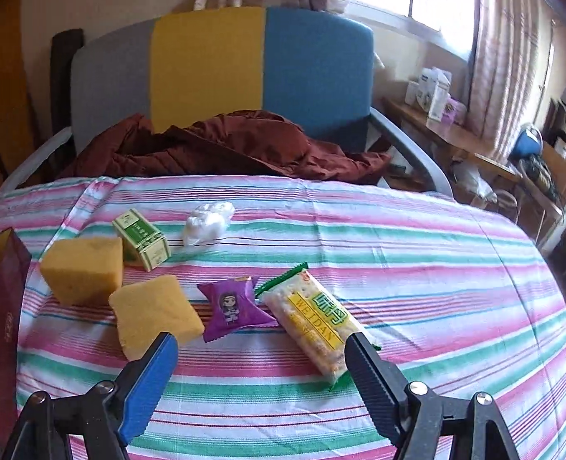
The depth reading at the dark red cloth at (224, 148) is 42.4 centimetres.
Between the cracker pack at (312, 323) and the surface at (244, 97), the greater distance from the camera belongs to the surface at (244, 97).
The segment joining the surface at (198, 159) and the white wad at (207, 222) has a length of 24.0 centimetres.
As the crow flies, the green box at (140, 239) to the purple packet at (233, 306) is 11.8 centimetres.
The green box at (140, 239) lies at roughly 22.2 centimetres from the camera.
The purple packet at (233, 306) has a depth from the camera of 18.4 centimetres.
